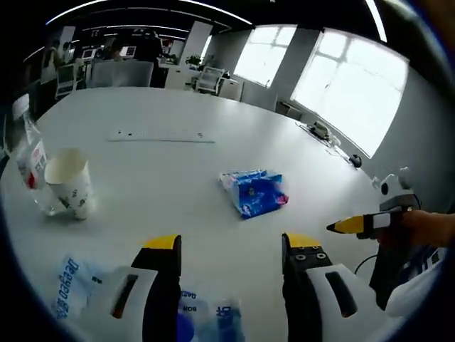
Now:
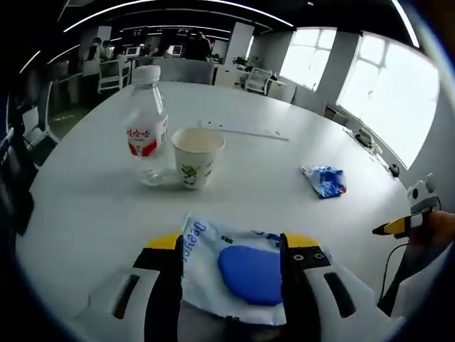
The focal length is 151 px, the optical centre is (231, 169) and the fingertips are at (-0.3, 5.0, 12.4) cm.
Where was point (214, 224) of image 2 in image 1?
[88, 263]
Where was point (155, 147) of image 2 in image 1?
[34, 179]
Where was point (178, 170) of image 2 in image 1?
[60, 200]
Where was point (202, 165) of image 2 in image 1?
[69, 196]
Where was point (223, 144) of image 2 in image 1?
[83, 168]
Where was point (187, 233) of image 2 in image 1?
[63, 270]
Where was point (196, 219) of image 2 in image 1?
[71, 256]
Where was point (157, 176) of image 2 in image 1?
[50, 205]
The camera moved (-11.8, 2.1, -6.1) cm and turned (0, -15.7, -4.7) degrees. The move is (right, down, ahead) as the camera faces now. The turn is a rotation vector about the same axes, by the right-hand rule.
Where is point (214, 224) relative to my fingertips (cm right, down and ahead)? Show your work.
Match in image 1: (88, 263)
Lens distortion: too large to triangulate
Estimated depth ≈ 18.1 cm
Right of the camera ≈ -2.2 cm
Down from the camera ≈ 7.0 cm
From the fingertips = (right, down, depth) - fingertips = (-2.2, 7.0, 18.1) - (-0.3, 5.0, 12.4) = (-1.9, 2.0, 5.7) cm
Is that point where the fingertips would close? no
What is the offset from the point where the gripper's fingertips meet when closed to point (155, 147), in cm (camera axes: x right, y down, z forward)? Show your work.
Match in image 1: (34, 179)
Lens distortion: too large to triangulate
Estimated depth ≈ 16.9 cm
Right of the camera ≈ -9.5 cm
Down from the camera ≈ -2.8 cm
From the fingertips = (right, down, depth) - fingertips = (-9.5, -2.8, 16.9) - (-0.3, 5.0, 12.4) = (-9.2, -7.8, 4.5) cm
Is that point where the fingertips would close? no
